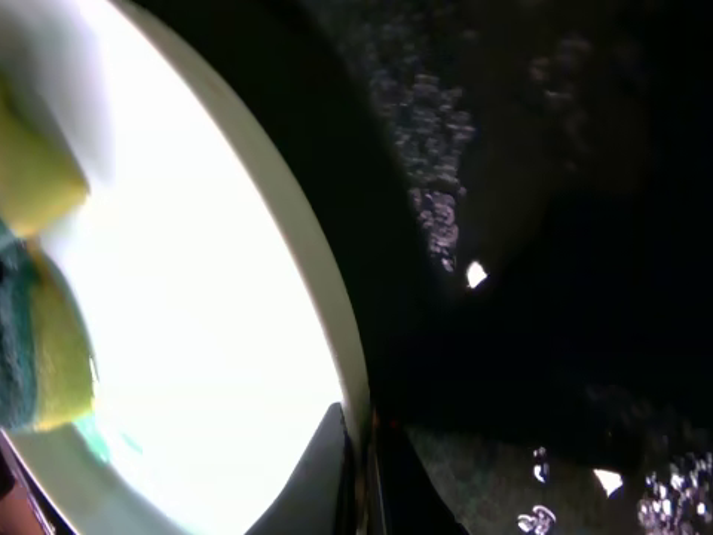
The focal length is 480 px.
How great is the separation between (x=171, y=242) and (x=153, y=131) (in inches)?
1.04

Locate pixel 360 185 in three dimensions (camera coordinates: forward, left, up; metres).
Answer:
(0.091, -0.001, 0.016)

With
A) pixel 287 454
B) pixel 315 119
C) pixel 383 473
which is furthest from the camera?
pixel 287 454

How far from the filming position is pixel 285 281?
9.9 cm

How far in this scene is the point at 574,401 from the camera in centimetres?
8.4

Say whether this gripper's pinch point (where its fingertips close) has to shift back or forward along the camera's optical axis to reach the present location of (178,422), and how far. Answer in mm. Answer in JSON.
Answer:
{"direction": "forward", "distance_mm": 50}

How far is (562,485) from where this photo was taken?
0.091 m

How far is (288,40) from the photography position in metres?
0.089

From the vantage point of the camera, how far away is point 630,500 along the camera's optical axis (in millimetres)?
84

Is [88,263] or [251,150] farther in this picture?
[88,263]

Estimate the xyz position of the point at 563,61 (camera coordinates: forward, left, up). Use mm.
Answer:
(68, -29, 29)

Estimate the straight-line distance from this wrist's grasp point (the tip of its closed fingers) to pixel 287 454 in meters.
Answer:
0.032

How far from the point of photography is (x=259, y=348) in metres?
0.112

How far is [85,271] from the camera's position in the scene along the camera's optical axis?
144 mm

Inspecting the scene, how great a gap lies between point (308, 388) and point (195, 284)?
38 mm

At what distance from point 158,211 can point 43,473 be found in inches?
5.12

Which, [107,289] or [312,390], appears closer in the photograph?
[312,390]

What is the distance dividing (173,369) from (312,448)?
75 millimetres

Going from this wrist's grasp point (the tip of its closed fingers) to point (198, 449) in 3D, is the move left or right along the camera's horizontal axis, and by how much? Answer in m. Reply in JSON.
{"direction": "left", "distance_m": 0.047}

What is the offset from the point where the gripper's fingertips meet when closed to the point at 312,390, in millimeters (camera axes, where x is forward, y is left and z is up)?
(10, 9, 8)

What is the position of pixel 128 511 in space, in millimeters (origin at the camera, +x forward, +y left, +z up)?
(175, 84, -90)

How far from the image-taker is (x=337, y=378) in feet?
0.276

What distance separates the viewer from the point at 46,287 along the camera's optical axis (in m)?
0.155

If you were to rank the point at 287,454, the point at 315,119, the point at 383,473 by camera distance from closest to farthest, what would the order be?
the point at 383,473 → the point at 315,119 → the point at 287,454

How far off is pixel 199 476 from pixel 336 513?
10.0 cm

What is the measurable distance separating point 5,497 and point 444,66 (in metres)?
0.352
